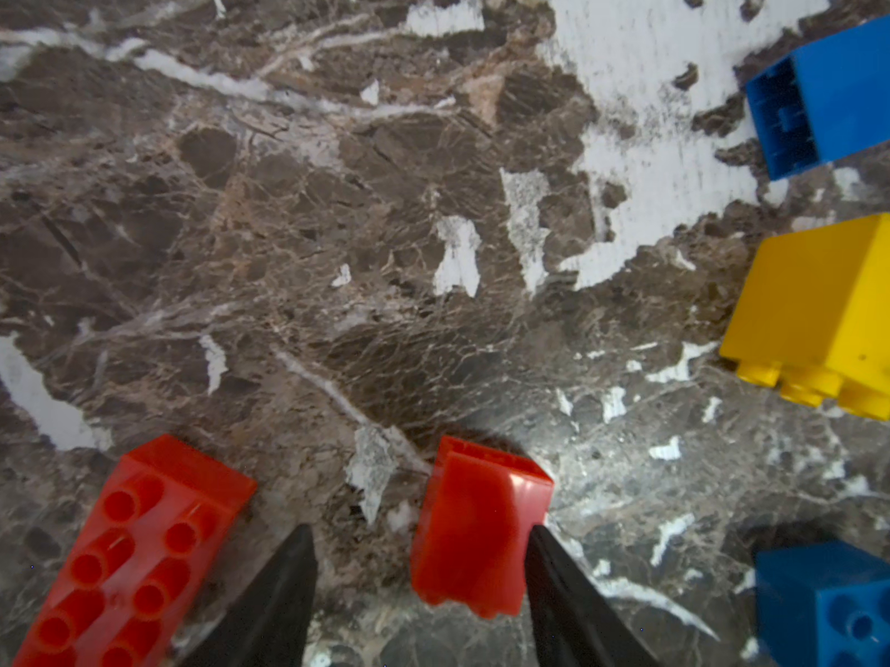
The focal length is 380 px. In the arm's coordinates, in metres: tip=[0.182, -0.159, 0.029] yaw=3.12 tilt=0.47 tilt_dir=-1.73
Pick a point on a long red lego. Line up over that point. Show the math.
Long red lego: pixel (139, 553)
Spot straight below the gripper: (409, 503)
Gap right in the picture ≈ -0.069 m
Gap up in the picture ≈ 0.000 m
Picture right, in the arm's axes = (cos(yaw), sin(yaw)) = (cos(3.12), sin(3.12)) = (-1.000, 0.022)
Picture up, in the arm's axes = (-sin(yaw), cos(yaw)) = (-0.022, -1.000)
Move = gap right × picture right + gap up × picture up = -0.069 × (-1.000, 0.022) + 0.000 × (-0.022, -1.000) = (0.069, -0.002) m
Target = tip + move = (0.182, -0.159) + (0.069, -0.002) = (0.251, -0.161) m
Distance to move = √(0.069² + (-0.002)²) = 0.069 m
Already lined up (within 0.02 m)? 0.069 ≥ 0.02, so no
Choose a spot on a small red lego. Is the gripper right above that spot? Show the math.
Small red lego: pixel (475, 537)
Spot straight below the gripper: (409, 503)
Gap right in the picture ≈ 0.018 m
Gap up in the picture ≈ -0.003 m
Picture right, in the arm's axes = (cos(yaw), sin(yaw)) = (cos(3.12), sin(3.12)) = (-1.000, 0.022)
Picture up, in the arm's axes = (-sin(yaw), cos(yaw)) = (-0.022, -1.000)
Move = gap right × picture right + gap up × picture up = 0.018 × (-1.000, 0.022) + (-0.003) × (-0.022, -1.000) = (-0.018, 0.003) m
Target = tip + move = (0.182, -0.159) + (-0.018, 0.003) = (0.164, -0.156) m
Distance to move = √((-0.018)² + 0.003²) = 0.018 m
Lined up (within 0.02 m)? 0.018 < 0.02, so yes
